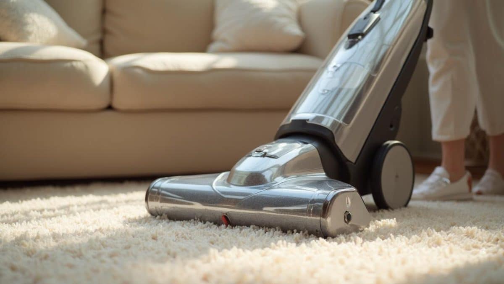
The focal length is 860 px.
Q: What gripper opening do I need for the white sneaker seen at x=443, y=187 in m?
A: 0.09 m
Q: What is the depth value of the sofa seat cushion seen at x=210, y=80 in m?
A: 2.78 m
